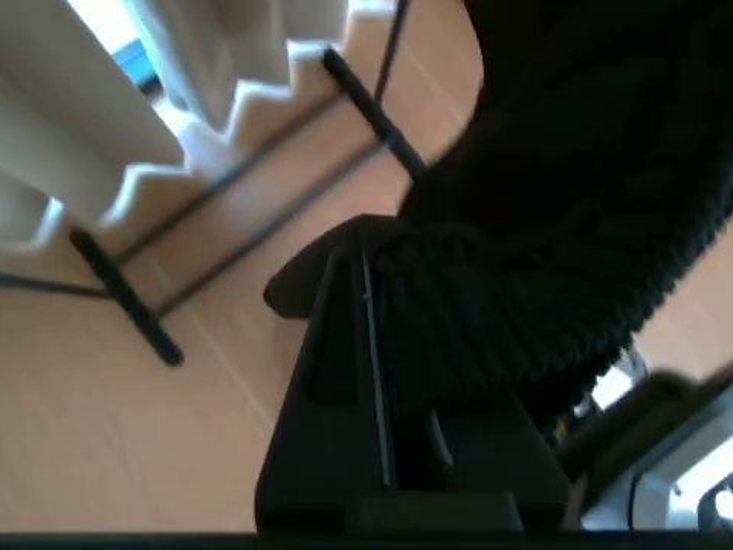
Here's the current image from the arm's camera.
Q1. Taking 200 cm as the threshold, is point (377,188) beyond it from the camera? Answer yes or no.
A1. no

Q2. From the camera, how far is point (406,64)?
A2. 127.8 cm

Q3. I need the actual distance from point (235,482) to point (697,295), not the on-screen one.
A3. 121.4 cm

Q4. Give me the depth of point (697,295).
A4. 127.8 cm

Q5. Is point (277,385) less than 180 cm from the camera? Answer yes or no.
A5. yes

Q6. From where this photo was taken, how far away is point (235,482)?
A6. 113.8 cm

